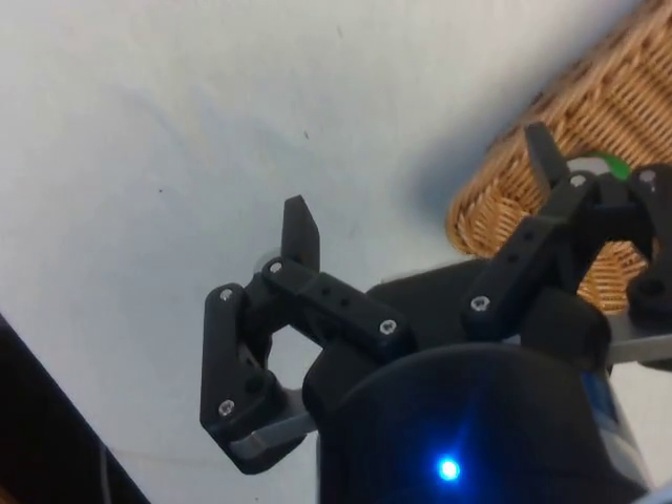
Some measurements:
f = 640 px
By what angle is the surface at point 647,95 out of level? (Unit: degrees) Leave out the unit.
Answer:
2
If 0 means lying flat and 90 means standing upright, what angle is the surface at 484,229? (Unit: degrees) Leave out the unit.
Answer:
69
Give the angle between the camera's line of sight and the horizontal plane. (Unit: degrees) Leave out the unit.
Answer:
51
